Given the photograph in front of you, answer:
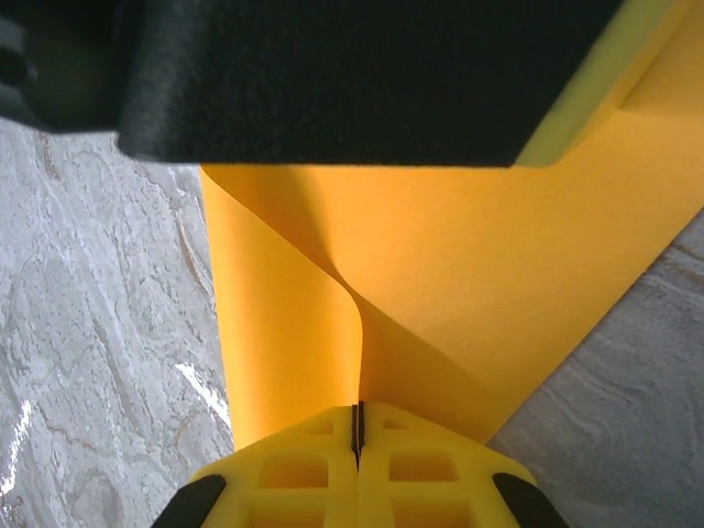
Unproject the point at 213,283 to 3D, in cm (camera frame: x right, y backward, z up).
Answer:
(-3.8, -11.6, -0.5)

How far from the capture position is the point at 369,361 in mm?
94

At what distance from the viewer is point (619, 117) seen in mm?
69

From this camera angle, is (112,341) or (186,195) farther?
(112,341)

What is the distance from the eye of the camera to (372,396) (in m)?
0.09

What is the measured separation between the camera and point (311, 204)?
99 mm

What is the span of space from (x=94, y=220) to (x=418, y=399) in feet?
0.44

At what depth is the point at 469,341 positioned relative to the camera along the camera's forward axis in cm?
8.3

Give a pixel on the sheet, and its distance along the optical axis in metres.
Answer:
[462, 296], 0.083 metres

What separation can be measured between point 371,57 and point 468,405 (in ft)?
0.23

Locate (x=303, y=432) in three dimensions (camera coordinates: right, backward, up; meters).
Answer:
(-0.009, -0.077, -0.030)

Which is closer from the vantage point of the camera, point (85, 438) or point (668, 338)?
point (668, 338)

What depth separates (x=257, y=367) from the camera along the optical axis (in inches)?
4.17

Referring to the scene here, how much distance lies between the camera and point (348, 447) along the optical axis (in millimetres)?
72

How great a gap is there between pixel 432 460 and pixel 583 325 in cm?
3.5

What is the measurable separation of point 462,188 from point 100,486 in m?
0.17

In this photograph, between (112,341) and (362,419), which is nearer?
(362,419)

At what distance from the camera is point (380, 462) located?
0.219 ft
